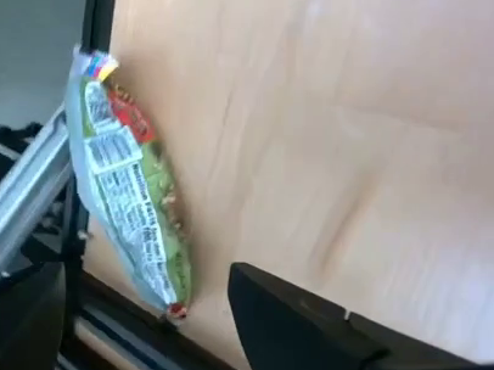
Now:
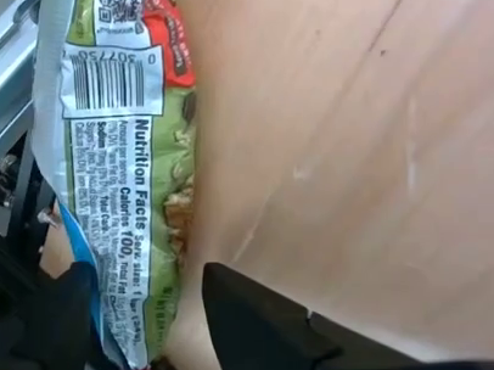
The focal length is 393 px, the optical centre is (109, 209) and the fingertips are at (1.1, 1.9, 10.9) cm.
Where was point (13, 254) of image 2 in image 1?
[66, 262]
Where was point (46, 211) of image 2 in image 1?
[83, 231]
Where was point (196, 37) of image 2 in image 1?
[151, 113]
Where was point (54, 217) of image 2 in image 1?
[88, 234]
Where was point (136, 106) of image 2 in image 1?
[129, 158]
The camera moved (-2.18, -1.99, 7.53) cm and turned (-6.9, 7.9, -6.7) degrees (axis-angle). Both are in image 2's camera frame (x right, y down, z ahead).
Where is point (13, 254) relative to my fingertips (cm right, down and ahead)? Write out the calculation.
Same point in image 1: (66, 262)
Lens distortion: small
Corrected for the turn = (66, 262) rotated by (6.9, -7.9, 6.7) degrees = (7, 206)
Shift in y = 206 - 254 = -48 px
Pixels from centre = 206 - 209 = -3 px
Depth = (focal length * move down - pixels from centre * move ahead) / shift = (393 * (-1.99) - (-3) * 7.53) / (-48) = (-782.07 - (-22.59)) / (-48) = -759.48 / (-48) = 15.8 cm
Right of the camera = (x - centre x) * depth / focal length = (13 - 109) * 15.8 / 393 = -3.9 cm
Down from the camera = (y - centre y) * depth / focal length = (254 - 209) * 15.8 / 393 = 1.8 cm
Offset = (right, down, depth) - fingertips = (-3.9, 1.8, 15.8) - (1.1, 1.9, 10.9) = (-5.0, -0.1, 4.9) cm
Would closing now pinch that exact spot? no
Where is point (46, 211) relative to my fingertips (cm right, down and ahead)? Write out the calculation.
Same point in image 1: (83, 231)
Lens distortion: small
Corrected for the turn = (83, 231) rotated by (6.9, -7.9, 6.7) degrees = (28, 177)
Shift in y = 177 - 211 = -34 px
Pixels from centre = 177 - 209 = -32 px
Depth = (focal length * move down - pixels from centre * move ahead) / shift = (393 * (-1.99) - (-32) * 7.53) / (-34) = (-782.07 - (-240.96)) / (-34) = -541.11 / (-34) = 15.9 cm
Right of the camera = (x - centre x) * depth / focal length = (46 - 109) * 15.9 / 393 = -2.5 cm
Down from the camera = (y - centre y) * depth / focal length = (211 - 209) * 15.9 / 393 = 0.1 cm
Offset = (right, down, depth) - fingertips = (-2.5, 0.1, 15.9) - (1.1, 1.9, 10.9) = (-3.6, -1.8, 5.0) cm
Would closing now pinch that exact spot? no
